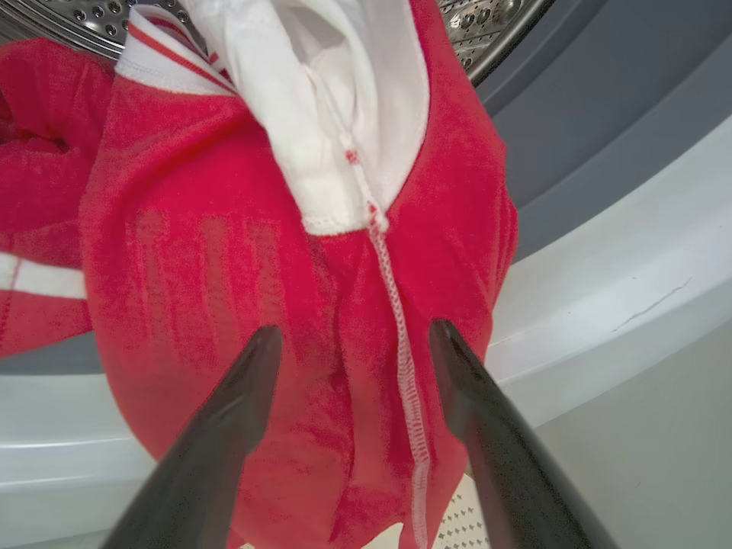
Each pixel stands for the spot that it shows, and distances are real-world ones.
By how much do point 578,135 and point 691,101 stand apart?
0.026 meters

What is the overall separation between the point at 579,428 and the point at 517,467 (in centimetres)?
44.7

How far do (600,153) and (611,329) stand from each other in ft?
0.293

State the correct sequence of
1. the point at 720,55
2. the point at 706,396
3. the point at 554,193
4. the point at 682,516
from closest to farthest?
1. the point at 720,55
2. the point at 554,193
3. the point at 682,516
4. the point at 706,396

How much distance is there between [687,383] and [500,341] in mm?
496

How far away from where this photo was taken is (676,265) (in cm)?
12.9

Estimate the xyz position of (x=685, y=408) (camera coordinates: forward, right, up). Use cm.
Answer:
(45.9, 39.9, -16.8)

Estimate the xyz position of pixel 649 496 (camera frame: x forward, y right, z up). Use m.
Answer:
(0.389, 0.300, -0.236)

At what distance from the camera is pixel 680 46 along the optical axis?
0.273 feet

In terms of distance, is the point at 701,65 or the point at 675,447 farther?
the point at 675,447

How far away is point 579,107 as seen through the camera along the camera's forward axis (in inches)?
4.16

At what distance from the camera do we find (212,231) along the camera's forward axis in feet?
0.380

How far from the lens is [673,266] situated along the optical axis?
0.130 metres

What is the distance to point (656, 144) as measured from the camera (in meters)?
0.091

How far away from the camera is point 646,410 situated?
1.479 ft

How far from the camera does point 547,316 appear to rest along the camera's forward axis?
15.3 centimetres

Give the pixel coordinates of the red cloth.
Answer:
(221,252)
